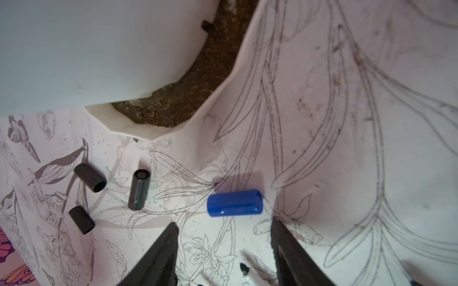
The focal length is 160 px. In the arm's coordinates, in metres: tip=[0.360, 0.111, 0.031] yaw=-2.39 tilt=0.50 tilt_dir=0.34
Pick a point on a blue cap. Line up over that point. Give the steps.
Blue cap: pixel (234, 202)
Spot straight below the gripper: (230, 219)
Gap right in the picture ≈ 0.002 m
Gap up in the picture ≈ 0.011 m
Picture right, in the arm's axes = (cos(yaw), sin(yaw)) = (cos(-2.39), sin(-2.39)) = (-0.731, -0.683)
Picture up, in the arm's axes = (-sin(yaw), cos(yaw)) = (0.683, -0.731)
Move = gap right × picture right + gap up × picture up = 0.002 × (-0.731, -0.683) + 0.011 × (0.683, -0.731) = (0.006, -0.009) m
New position = tip + move = (0.360, 0.111) + (0.006, -0.009) = (0.366, 0.102) m
Distance to move = √(0.006² + (-0.009)²) = 0.011 m
Already lined up (within 0.02 m)? 0.011 < 0.02, so yes
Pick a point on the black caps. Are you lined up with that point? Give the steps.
Black caps: pixel (91, 178)
Spot straight below the gripper: (230, 219)
Gap right in the picture ≈ -0.155 m
Gap up in the picture ≈ -0.006 m (as if seen from straight overhead; perspective puts the point's pixel above the landing spot)
Picture right, in the arm's axes = (cos(yaw), sin(yaw)) = (cos(-2.39), sin(-2.39)) = (-0.731, -0.683)
Picture up, in the arm's axes = (-sin(yaw), cos(yaw)) = (0.683, -0.731)
Move = gap right × picture right + gap up × picture up = -0.155 × (-0.731, -0.683) + (-0.006) × (0.683, -0.731) = (0.109, 0.110) m
New position = tip + move = (0.360, 0.111) + (0.109, 0.110) = (0.469, 0.221) m
Distance to move = √(0.109² + 0.110²) = 0.155 m
Lined up (within 0.02 m)? 0.155 ≥ 0.02, so no
